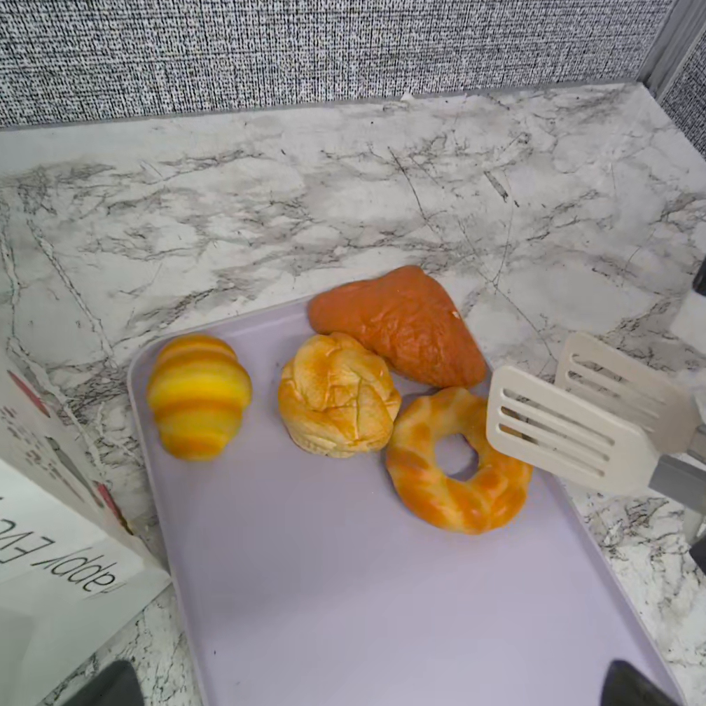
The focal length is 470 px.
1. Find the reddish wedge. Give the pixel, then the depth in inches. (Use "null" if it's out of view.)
400,327, 13.8 inches
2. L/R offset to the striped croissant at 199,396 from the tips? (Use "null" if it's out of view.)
From here, 4.1 inches left.
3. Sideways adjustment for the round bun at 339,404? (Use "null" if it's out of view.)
Roughly 0.6 inches left.
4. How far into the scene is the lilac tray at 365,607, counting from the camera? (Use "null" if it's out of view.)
Approximately 11.9 inches.
